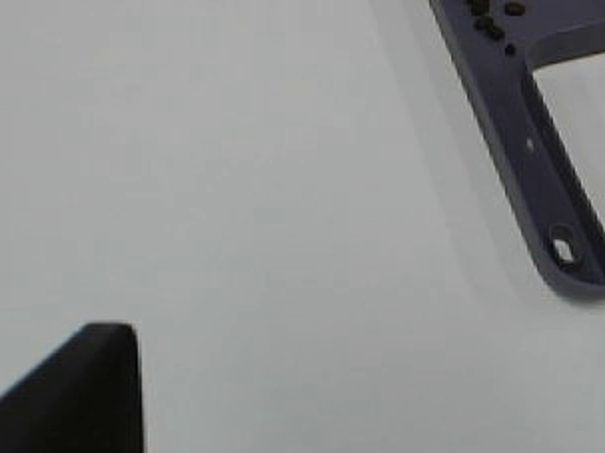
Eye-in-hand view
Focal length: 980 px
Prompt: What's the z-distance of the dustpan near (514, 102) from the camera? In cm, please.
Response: 48 cm

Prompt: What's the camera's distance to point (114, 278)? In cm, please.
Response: 45 cm

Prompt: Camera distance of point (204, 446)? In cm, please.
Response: 40 cm

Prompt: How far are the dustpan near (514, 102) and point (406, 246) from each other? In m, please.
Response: 0.10 m

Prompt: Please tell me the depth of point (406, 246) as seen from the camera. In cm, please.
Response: 44 cm

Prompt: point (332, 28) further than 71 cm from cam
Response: no

